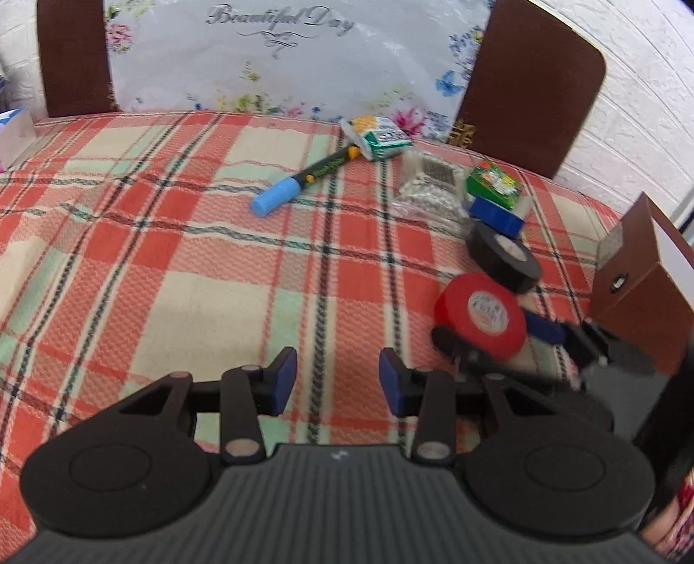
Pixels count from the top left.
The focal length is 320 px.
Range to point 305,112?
Maybe 13.9 inches.
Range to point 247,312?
Maybe 7.2 inches.
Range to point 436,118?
Maybe 13.8 inches.
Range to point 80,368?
Maybe 5.4 inches.
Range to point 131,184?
Maybe 9.0 inches.
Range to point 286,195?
Maybe 9.3 inches.
